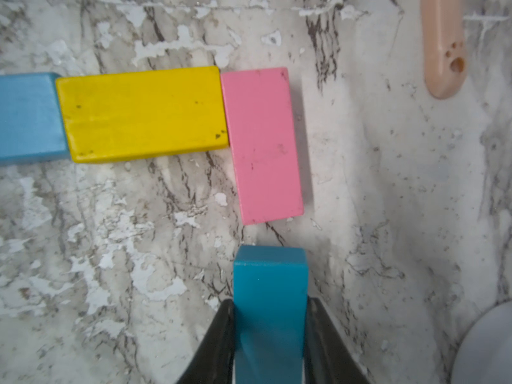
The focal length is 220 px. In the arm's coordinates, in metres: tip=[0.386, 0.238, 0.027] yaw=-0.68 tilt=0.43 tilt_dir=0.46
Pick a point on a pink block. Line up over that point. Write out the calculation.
Pink block: pixel (262, 142)
Where the gripper would land: (266, 313)
Offset right in the image ≈ -0.003 m
Offset up in the image ≈ 0.070 m
Image right, in the arm's axes = (cos(yaw), sin(yaw)) = (cos(-0.68), sin(-0.68)) = (0.778, -0.629)
Image up, in the arm's axes = (-sin(yaw), cos(yaw)) = (0.629, 0.778)
Move = offset right · image right + offset up · image up = -0.003 · (0.778, -0.629) + 0.070 · (0.629, 0.778) = (0.042, 0.056) m
New position = tip + move = (0.386, 0.238) + (0.042, 0.056) = (0.428, 0.294) m
Distance to move = √(0.042² + 0.056²) = 0.070 m
Lined up to begin with (within 0.02 m)? 0.070 ≥ 0.02, so no
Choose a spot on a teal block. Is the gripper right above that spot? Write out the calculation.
Teal block: pixel (270, 279)
Where the gripper would land: (266, 313)
Offset right in the image ≈ -0.001 m
Offset up in the image ≈ 0.020 m
Image right, in the arm's axes = (cos(yaw), sin(yaw)) = (cos(-0.68), sin(-0.68)) = (0.778, -0.629)
Image up, in the arm's axes = (-sin(yaw), cos(yaw)) = (0.629, 0.778)
Move = offset right · image right + offset up · image up = -0.001 · (0.778, -0.629) + 0.020 · (0.629, 0.778) = (0.012, 0.016) m
New position = tip + move = (0.386, 0.238) + (0.012, 0.016) = (0.398, 0.254) m
Distance to move = √(0.012² + 0.016²) = 0.02000 m
Lined up (within 0.02 m)? 0.02000 ≥ 0.02, so no
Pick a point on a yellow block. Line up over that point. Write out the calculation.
Yellow block: pixel (142, 113)
Where the gripper would land: (266, 313)
Offset right in the image ≈ -0.050 m
Offset up in the image ≈ 0.079 m
Image right, in the arm's axes = (cos(yaw), sin(yaw)) = (cos(-0.68), sin(-0.68)) = (0.778, -0.629)
Image up, in the arm's axes = (-sin(yaw), cos(yaw)) = (0.629, 0.778)
Move = offset right · image right + offset up · image up = -0.050 · (0.778, -0.629) + 0.079 · (0.629, 0.778) = (0.011, 0.093) m
New position = tip + move = (0.386, 0.238) + (0.011, 0.093) = (0.397, 0.331) m
Distance to move = √(0.011² + 0.093²) = 0.094 m
Lined up to begin with (within 0.02 m)? 0.094 ≥ 0.02, so no
